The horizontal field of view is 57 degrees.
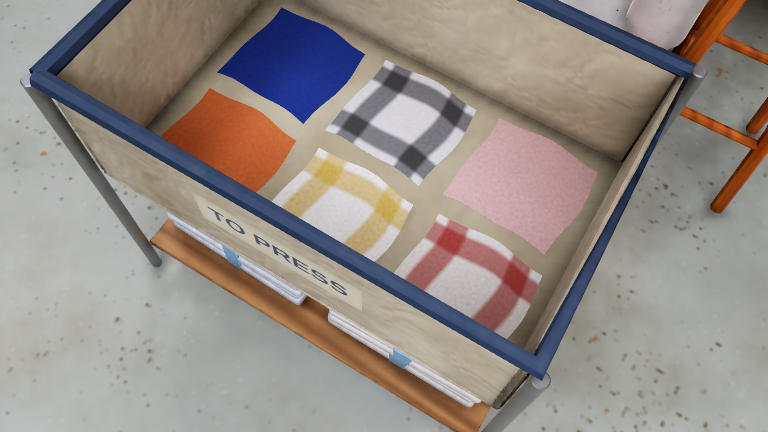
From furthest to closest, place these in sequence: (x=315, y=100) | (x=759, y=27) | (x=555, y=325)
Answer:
(x=759, y=27) → (x=315, y=100) → (x=555, y=325)

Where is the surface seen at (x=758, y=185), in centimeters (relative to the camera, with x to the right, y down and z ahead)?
(93.7, -7.6, 177.7)

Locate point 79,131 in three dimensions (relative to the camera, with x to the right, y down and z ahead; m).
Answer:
(-0.491, -0.136, 1.146)

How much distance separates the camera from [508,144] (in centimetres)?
130.5

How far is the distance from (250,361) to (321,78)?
637mm

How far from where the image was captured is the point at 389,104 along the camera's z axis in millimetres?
1338

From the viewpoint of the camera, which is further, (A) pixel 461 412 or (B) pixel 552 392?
(B) pixel 552 392

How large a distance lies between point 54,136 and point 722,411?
1701 mm

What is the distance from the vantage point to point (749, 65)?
1.94m

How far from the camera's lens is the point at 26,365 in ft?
5.05

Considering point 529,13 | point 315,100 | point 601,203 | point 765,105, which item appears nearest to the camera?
point 529,13

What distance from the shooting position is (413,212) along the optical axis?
1241 mm

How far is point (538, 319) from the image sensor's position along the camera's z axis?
45.71 inches

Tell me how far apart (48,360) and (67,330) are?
0.07m

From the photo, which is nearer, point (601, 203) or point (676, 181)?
point (601, 203)

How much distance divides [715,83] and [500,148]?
3.093 ft

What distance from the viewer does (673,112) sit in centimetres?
113.6

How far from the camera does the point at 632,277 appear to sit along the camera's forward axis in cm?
166.2

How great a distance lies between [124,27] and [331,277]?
0.52 metres

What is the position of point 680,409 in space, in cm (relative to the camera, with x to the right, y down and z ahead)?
(63.9, 41.7, 153.1)

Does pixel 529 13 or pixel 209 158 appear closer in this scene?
pixel 529 13

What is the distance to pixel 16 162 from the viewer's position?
1759mm

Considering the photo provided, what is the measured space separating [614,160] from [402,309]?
0.57m
